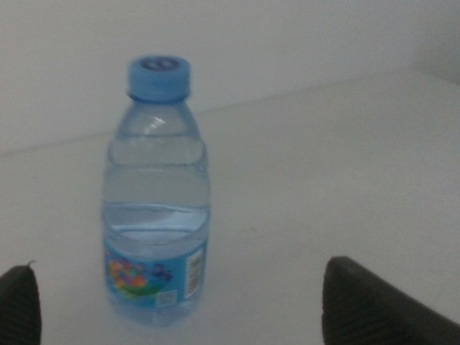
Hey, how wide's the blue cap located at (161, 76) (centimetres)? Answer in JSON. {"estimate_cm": 2.9}
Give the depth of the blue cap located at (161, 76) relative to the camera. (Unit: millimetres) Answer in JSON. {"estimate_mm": 210}
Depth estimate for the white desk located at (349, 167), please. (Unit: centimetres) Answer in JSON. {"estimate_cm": 45.7}
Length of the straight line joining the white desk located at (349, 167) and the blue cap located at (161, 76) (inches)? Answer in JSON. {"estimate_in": 12.1}
